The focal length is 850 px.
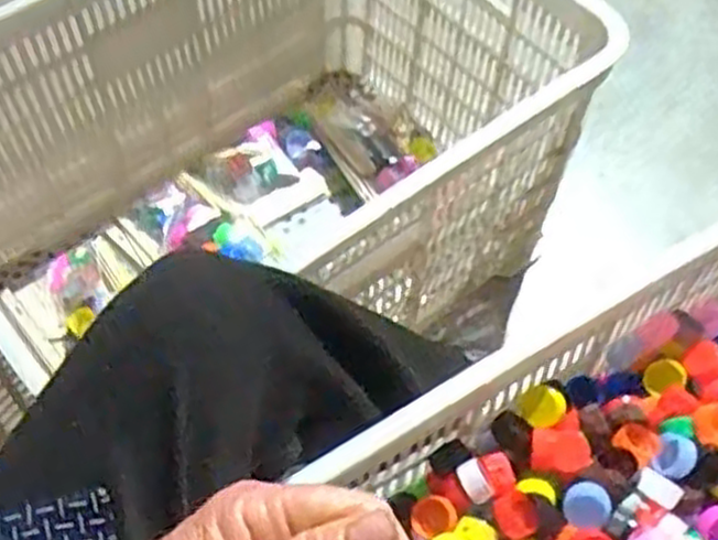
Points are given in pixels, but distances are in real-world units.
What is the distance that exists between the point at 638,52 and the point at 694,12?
0.101 meters

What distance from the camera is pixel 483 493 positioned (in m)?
0.622

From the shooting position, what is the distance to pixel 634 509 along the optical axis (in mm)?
617

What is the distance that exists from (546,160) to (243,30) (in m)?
0.369

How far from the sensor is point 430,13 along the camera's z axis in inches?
38.60

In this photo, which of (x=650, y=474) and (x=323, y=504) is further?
(x=650, y=474)

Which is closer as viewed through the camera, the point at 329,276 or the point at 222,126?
the point at 329,276

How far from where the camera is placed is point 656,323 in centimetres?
70.9

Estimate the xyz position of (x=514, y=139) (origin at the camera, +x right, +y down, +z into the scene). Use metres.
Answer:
(0.132, -0.111, 0.760)

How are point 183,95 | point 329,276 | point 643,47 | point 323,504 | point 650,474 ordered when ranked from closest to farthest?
point 323,504 < point 650,474 < point 329,276 < point 183,95 < point 643,47

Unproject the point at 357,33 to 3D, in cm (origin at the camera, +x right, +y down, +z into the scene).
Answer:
(-0.5, -29.1, 108.8)

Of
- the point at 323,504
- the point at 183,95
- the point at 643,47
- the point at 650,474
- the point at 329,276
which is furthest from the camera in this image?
the point at 643,47

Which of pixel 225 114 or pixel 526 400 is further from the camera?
pixel 225 114

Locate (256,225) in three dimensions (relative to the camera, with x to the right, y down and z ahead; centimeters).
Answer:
(-12.5, -5.2, 102.1)

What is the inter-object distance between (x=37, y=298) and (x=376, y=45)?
1.678 ft

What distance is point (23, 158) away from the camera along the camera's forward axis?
0.898 m

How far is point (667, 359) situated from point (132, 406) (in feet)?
1.451

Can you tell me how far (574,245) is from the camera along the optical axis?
1.034 metres

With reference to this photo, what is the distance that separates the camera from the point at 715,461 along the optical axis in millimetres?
647

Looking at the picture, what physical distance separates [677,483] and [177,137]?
0.660 m

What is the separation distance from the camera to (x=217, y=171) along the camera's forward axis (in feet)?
3.433

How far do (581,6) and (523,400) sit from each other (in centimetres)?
36.1

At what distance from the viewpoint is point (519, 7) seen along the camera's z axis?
2.848ft
